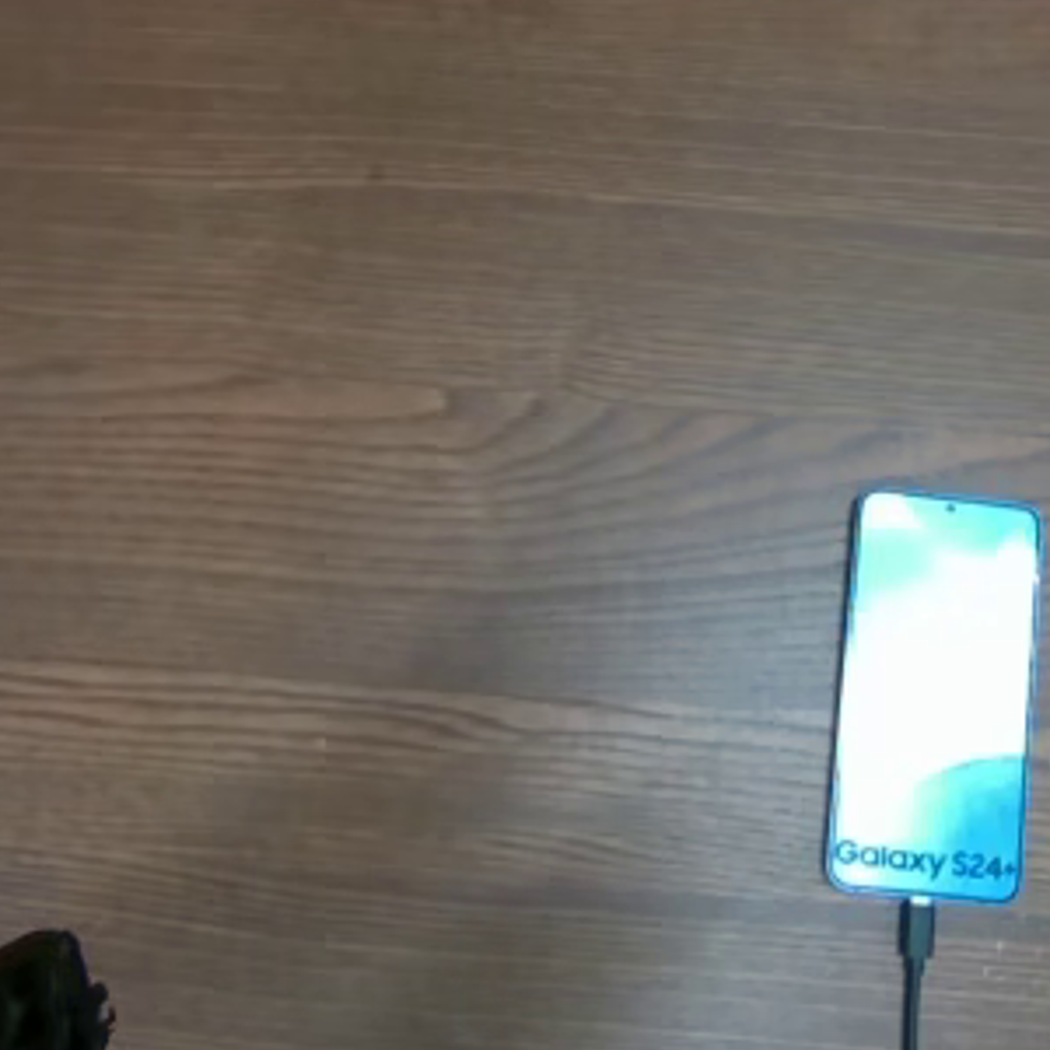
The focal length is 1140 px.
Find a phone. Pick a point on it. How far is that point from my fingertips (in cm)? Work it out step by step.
Where the fingertips would meet: pixel (652, 1003), depth ≈ 9.5 cm
Phone: pixel (946, 551), depth ≈ 45.4 cm
Forward = object depth - fingertip depth = 45.4 - 9.5 = 35.9 cm
Right of the fingertips ≈ 11.3 cm
Down from the fingertips ≈ -5.3 cm
Straight-line distance = sqrt(forward^2 + right^2 + down^2) = sqrt(35.9^2 + 11.3^2 + (-5.3)^2) = 38.0 cm
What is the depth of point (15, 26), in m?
0.48
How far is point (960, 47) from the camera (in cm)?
49.9
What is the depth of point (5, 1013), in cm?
8.3
